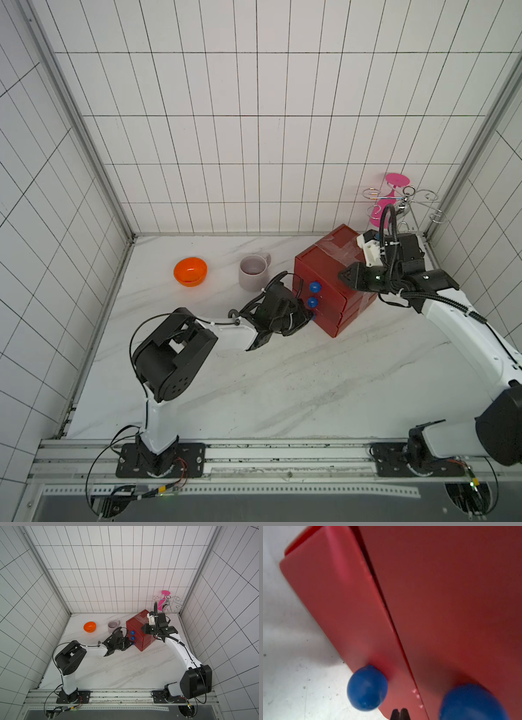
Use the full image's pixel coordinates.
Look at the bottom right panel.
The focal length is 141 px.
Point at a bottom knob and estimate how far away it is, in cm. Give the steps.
Location: (367, 687)
Edges: (350, 677), (383, 701)
Size in the image = sqrt((383 - 350)^2 + (701 - 677)^2) = 41 px
Actual size ≈ 2.9 cm
Distance = focal length * actual size / size in the image = 141 * 2.9 / 41 = 10.0 cm
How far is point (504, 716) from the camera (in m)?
0.06
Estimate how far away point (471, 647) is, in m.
0.06
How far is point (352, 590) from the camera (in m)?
0.07
